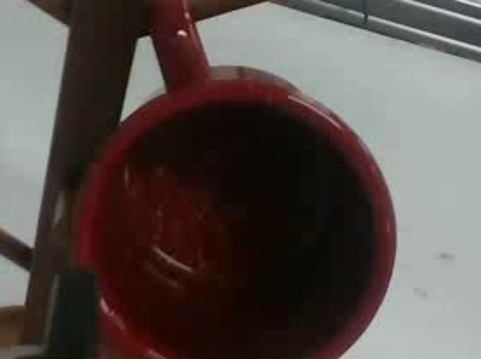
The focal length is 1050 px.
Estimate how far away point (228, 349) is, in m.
0.354
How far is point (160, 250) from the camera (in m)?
0.404
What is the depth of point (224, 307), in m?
0.383
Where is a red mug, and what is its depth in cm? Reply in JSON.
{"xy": [237, 221], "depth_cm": 40.1}
